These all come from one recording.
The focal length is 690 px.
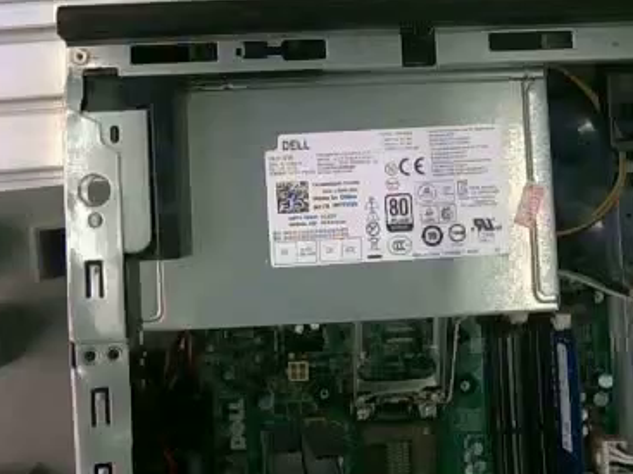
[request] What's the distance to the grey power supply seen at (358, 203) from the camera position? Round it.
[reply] 22 cm
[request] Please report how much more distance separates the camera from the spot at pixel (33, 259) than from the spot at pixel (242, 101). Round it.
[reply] 11 cm
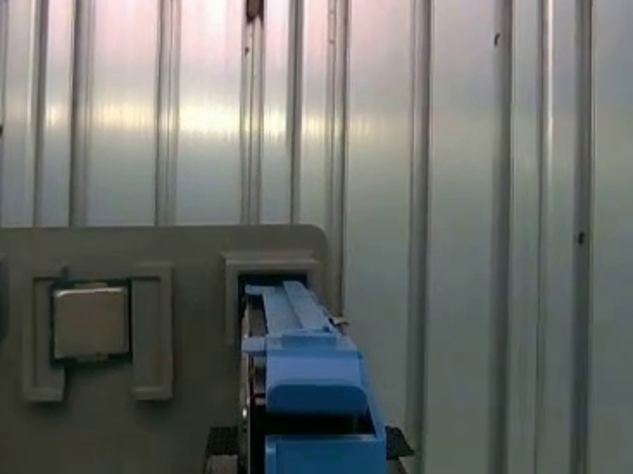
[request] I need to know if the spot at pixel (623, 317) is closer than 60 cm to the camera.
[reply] yes
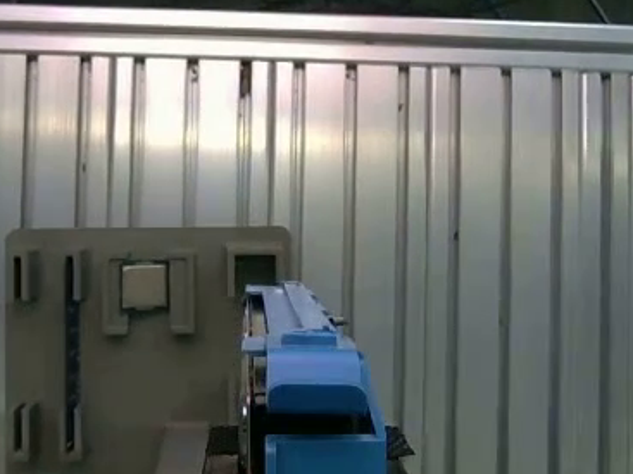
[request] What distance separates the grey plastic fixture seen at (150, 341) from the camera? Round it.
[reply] 49 cm
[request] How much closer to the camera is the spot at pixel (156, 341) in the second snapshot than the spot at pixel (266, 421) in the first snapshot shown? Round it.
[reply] 6 cm
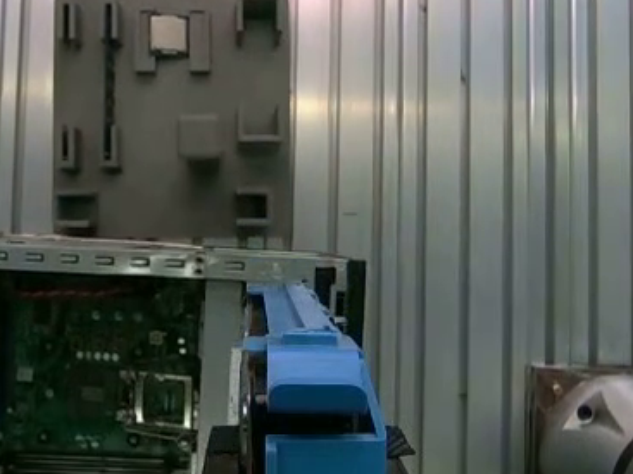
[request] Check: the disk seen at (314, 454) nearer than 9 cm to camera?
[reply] no
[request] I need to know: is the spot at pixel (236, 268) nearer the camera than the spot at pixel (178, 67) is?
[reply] yes
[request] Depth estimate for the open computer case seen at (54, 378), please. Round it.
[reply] 57 cm
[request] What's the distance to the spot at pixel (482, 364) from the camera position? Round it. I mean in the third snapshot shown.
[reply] 54 cm
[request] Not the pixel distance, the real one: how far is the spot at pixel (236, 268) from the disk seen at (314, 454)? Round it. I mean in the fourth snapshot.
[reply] 32 cm
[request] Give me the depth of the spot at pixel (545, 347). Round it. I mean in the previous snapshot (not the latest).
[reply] 54 cm
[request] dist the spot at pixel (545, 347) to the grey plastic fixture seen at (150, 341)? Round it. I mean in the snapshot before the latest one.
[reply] 30 cm
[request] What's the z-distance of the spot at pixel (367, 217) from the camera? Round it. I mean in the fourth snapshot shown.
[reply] 62 cm
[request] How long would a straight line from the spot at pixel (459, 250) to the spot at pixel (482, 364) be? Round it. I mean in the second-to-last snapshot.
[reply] 9 cm
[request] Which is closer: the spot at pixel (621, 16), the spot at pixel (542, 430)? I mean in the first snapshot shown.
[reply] the spot at pixel (621, 16)
